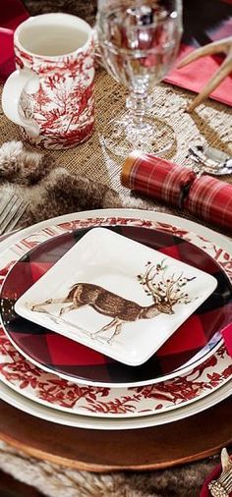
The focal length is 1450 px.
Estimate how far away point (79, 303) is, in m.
1.399
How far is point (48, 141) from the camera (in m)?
1.697
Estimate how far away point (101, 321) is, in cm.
138.0
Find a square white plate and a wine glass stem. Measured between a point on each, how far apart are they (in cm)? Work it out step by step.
Square white plate: pixel (115, 297), depth: about 140.8 cm
Wine glass stem: pixel (137, 109), depth: about 173.4 cm
Difference in the image plane: about 21.5 cm
Depth difference = 173.4 - 140.8 = 32.6 cm
Distance = sqrt(difference in the image plane^2 + depth difference^2) = sqrt(21.5^2 + 32.6^2) = 39.1 cm
